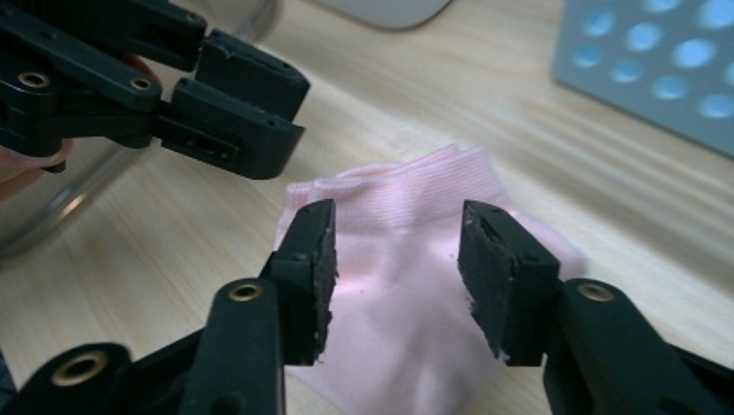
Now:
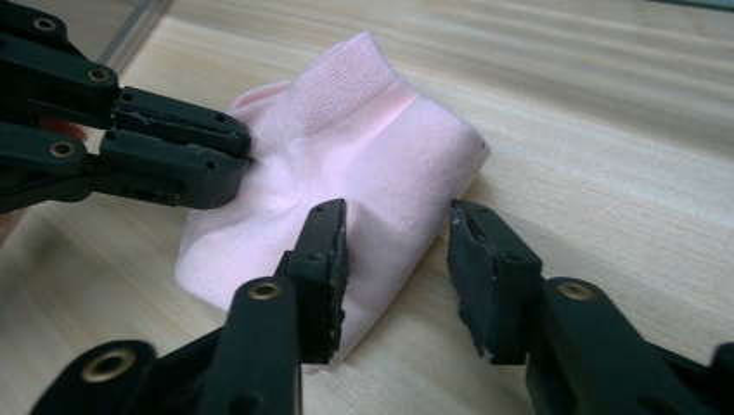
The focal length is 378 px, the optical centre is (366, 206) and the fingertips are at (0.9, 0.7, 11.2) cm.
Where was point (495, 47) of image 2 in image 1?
[587, 167]
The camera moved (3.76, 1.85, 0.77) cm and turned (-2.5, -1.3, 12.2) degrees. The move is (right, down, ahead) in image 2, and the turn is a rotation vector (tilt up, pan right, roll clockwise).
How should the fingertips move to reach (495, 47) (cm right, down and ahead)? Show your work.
In image 1: (587, 167)
Lens distortion: small
Corrected for the turn = (587, 167) rotated by (2.5, 1.3, -12.2) degrees = (585, 102)
Shift in x = 585 − 495 = 90 px
Pixels from centre = 585 − 366 = 219 px
Depth = (focal length × move right − pixels from centre × move ahead) / shift = (378 × 3.76 − 219 × 0.77) / 90 = (1421.28 − 168.63) / 90 = 1252.65 / 90 = 13.9 cm
Right of the camera = (x − centre x) × depth / focal length = (495 − 366) × 13.9 / 378 = 4.7 cm
Down from the camera = (y − centre y) × depth / focal length = (47 − 206) × 13.9 / 378 = -5.8 cm
Offset = (right, down, depth) − fingertips = (4.7, -5.8, 13.9) − (0.9, 0.7, 11.2) = (3.8, -6.5, 2.7) cm
Between the fingers? no
